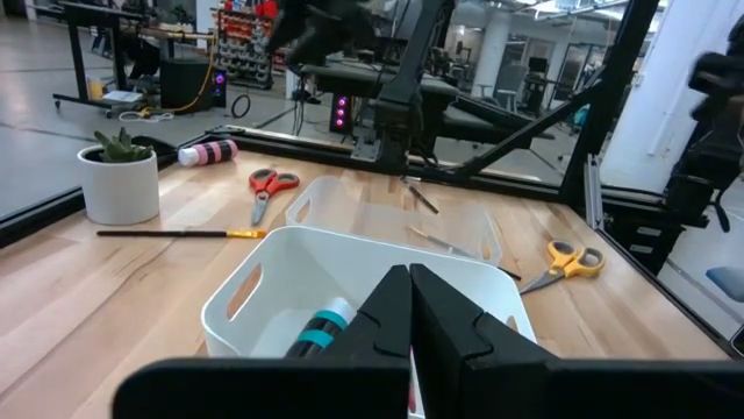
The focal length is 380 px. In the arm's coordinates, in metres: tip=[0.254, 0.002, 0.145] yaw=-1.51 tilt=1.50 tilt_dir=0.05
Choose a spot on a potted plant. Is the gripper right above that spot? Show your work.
Potted plant: at (120, 163)
Spot straight below the gripper: below the picture
Gap right in the picture ≈ -0.275 m
Gap up in the picture ≈ 0.296 m
Picture right, in the arm's axes = (cos(yaw), sin(yaw)) = (cos(-1.51), sin(-1.51)) = (0.061, -0.998)
Picture up, in the arm's axes = (-sin(yaw), cos(yaw)) = (0.998, 0.061)
Move = gap right × picture right + gap up × picture up = -0.275 × (0.061, -0.998) + 0.296 × (0.998, 0.061) = (0.279, 0.293) m
Goal = tip + move = (0.254, 0.002) + (0.279, 0.293) = (0.533, 0.295) m
Distance to move = √(0.279² + 0.293²) = 0.405 m
Lined up (within 0.02 m)? 0.405 ≥ 0.02, so no
